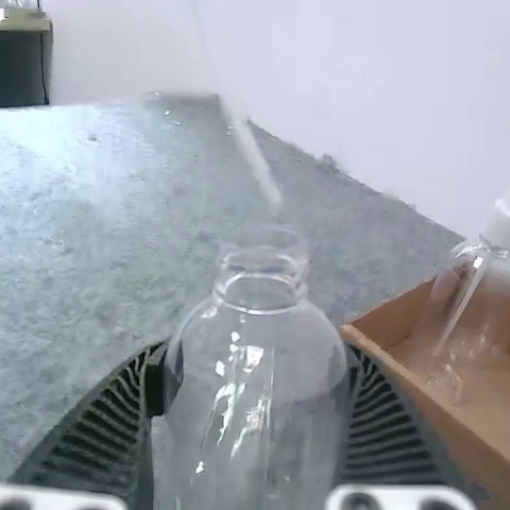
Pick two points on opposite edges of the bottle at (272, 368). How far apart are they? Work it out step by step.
True size ≈ 4.3 cm
Edges: (165, 368), (346, 368)
Apparent size = 346 - 165 = 181 px
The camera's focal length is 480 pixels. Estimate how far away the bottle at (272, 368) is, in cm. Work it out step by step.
Distance from the camera = focal length * true size / apparent size = 480 * 4.3 / 181 = 11.4 cm
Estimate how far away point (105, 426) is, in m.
0.093
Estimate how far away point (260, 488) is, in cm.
10.8
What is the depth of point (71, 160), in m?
0.510
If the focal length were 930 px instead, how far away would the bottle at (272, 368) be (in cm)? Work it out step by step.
Distance from the camera = focal length * true size / apparent size = 930 * 4.3 / 181 = 22.1 cm
